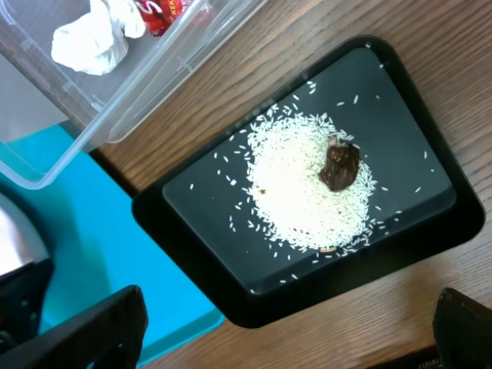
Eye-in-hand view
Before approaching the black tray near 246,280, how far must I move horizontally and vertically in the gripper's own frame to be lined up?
It's 5.0 centimeters to the left and 19.0 centimeters down in the gripper's frame.
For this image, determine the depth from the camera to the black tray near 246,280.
Its depth is about 38.3 centimeters.
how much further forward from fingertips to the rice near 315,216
About 21.4 centimeters.
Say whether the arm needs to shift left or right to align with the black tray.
Going by the photo, left.
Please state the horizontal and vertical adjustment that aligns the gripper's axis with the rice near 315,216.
The sideways and vertical offset from the gripper's axis to the rice near 315,216 is 2.5 centimeters to the right and 9.6 centimeters down.
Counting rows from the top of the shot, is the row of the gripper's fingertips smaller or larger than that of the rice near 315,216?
The row number is larger for the gripper's fingertips.
